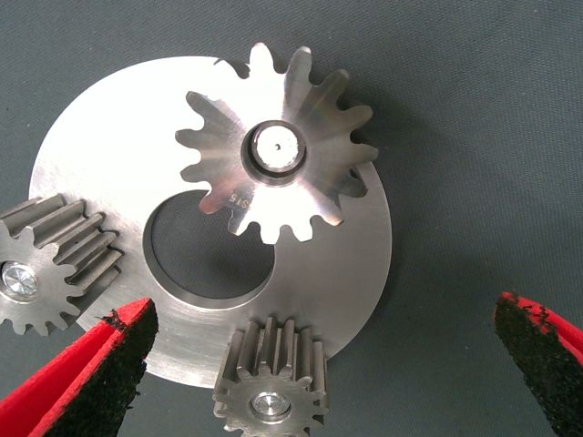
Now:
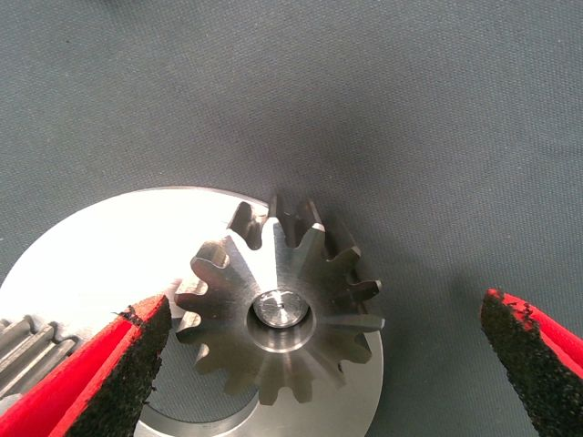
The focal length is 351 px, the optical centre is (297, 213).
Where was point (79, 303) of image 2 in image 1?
[103, 180]
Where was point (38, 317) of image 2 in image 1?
[70, 195]
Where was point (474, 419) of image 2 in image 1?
[486, 292]
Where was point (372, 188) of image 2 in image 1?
[373, 47]
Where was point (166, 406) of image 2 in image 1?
[191, 283]
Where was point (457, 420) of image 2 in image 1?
[470, 293]
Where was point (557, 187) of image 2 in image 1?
out of view
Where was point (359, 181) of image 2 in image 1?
[359, 41]
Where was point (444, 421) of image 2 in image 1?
[456, 294]
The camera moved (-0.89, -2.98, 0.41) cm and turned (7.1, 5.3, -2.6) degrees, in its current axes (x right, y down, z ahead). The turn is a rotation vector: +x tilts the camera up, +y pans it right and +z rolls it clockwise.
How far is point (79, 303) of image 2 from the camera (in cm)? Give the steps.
Match in image 1: (103, 180)
Lens distortion: small
With the camera's turn undone = (103, 180) rotated by (-7.1, -5.3, 2.6) degrees = (60, 213)
Parallax in y = 213 - 303 = -90 px
Pixels from centre = 213 - 213 = 0 px
Depth = (focal length * move down - pixels from centre * move ahead) / parallax = (351 * (-2.98) - 0 * 0.41) / (-90) = (-1045.98 - 0) / (-90) = -1045.98 / (-90) = 11.6 cm
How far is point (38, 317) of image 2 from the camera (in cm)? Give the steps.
Match in image 1: (70, 195)
Lens distortion: small
With the camera's turn undone = (70, 195) rotated by (-7.1, -5.3, 2.6) degrees = (21, 227)
Parallax in y = 227 - 317 = -90 px
Pixels from centre = 227 - 213 = 14 px
Depth = (focal length * move down - pixels from centre * move ahead) / parallax = (351 * (-2.98) - 14 * 0.41) / (-90) = (-1045.98 - 5.74) / (-90) = -1051.72 / (-90) = 11.7 cm
